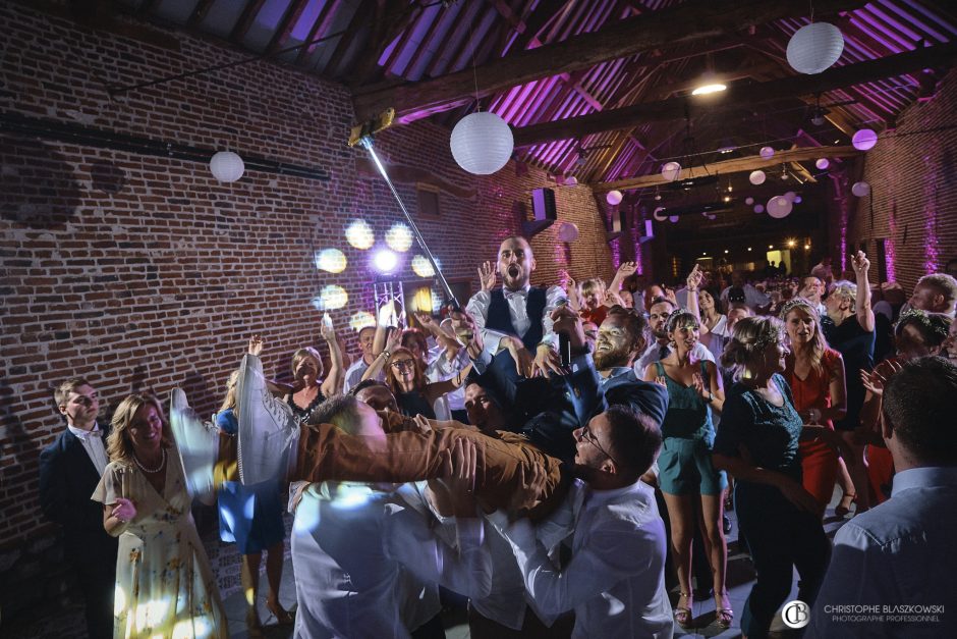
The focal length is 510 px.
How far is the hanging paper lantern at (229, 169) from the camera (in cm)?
451.2
